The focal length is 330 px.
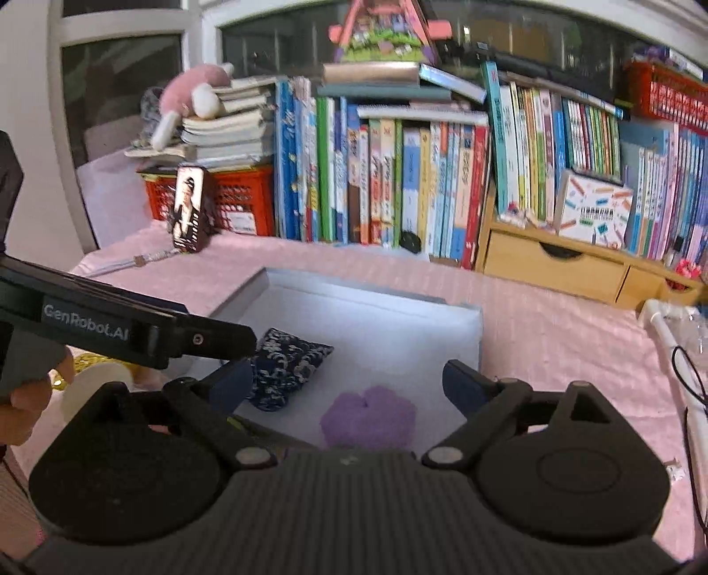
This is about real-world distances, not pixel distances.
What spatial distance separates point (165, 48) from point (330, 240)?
704mm

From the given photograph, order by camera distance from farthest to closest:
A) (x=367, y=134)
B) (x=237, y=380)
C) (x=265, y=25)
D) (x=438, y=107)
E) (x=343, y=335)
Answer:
(x=265, y=25)
(x=367, y=134)
(x=438, y=107)
(x=343, y=335)
(x=237, y=380)

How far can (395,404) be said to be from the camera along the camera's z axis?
10.41 inches

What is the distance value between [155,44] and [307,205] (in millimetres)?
641

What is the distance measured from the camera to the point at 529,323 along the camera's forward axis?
396 millimetres

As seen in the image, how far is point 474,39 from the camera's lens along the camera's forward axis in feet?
1.710

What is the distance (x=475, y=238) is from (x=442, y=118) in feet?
0.630

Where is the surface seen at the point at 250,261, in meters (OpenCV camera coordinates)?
(-0.169, -0.034, 0.542)

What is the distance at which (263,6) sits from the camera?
0.577m

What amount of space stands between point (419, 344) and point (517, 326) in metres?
0.141

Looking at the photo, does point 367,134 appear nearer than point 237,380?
No

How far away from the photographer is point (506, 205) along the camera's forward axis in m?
0.476

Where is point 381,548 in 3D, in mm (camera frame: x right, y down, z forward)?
(4, 37, 35)

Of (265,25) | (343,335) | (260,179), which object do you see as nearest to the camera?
(343,335)

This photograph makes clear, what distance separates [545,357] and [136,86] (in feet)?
3.233

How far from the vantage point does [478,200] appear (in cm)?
46.0

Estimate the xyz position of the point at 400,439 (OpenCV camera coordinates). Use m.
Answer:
(0.040, 0.125, 0.239)

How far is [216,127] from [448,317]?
50.5 cm

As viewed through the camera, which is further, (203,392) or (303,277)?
(303,277)

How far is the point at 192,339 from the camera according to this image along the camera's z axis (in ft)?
0.430

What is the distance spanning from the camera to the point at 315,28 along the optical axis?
2.152 ft

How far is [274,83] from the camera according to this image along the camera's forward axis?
483 mm
